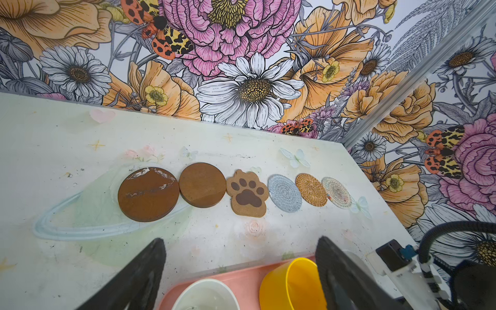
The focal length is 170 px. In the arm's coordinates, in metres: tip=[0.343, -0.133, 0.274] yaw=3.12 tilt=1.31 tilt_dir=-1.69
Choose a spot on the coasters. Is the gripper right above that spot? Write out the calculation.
Coasters: pixel (201, 185)
Spot straight below the gripper: below the image
Offset right in the image ≈ -0.001 m
Offset up in the image ≈ 0.207 m
Image right, in the arm's axes = (cos(yaw), sin(yaw)) = (cos(3.12), sin(3.12)) = (-1.000, 0.022)
Image up, in the arm's axes = (-sin(yaw), cos(yaw)) = (-0.022, -1.000)
Move = offset right · image right + offset up · image up = -0.001 · (-1.000, 0.022) + 0.207 · (-0.022, -1.000) = (-0.004, -0.207) m
Goal = tip + move = (0.343, -0.133) + (-0.004, -0.207) = (0.339, -0.340) m
Length of the move = √((-0.004)² + (-0.207)²) = 0.207 m
Lined up (within 0.02 m)? 0.207 ≥ 0.02, so no
